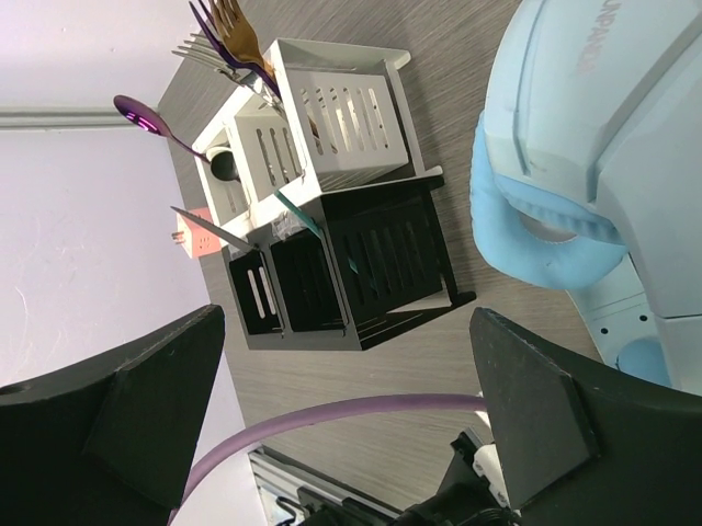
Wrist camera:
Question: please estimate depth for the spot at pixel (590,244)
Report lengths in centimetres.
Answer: 23.9 centimetres

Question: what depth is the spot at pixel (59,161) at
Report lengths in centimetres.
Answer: 76.1 centimetres

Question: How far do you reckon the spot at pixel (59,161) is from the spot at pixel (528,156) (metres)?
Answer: 0.863 metres

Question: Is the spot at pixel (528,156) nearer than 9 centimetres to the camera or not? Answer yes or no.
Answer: No

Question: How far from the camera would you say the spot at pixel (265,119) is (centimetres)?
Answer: 36.4 centimetres

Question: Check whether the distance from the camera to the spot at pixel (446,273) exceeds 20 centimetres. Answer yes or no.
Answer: Yes

